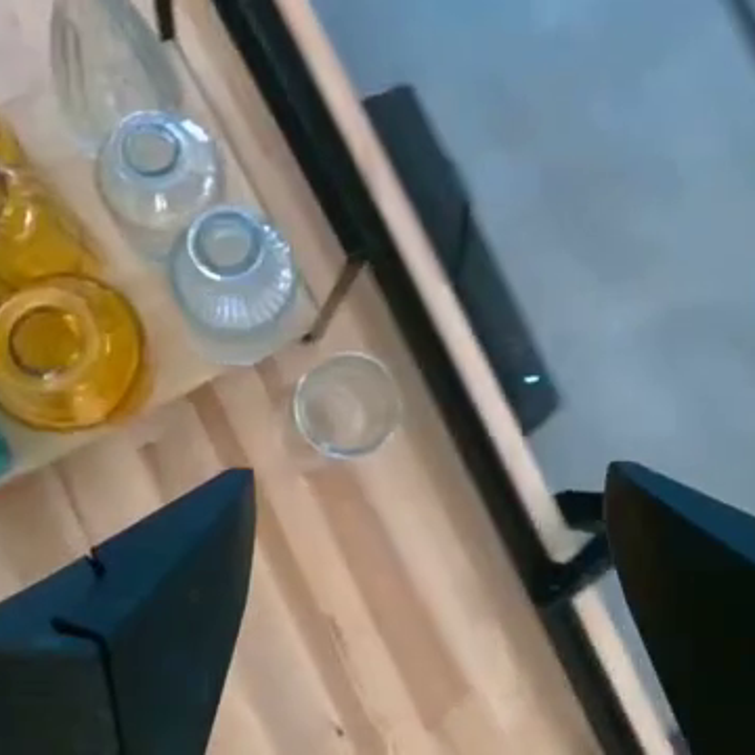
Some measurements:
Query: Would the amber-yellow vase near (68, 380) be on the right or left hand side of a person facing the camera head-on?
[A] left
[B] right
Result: B
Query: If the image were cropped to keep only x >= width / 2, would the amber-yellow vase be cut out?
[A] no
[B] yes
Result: B
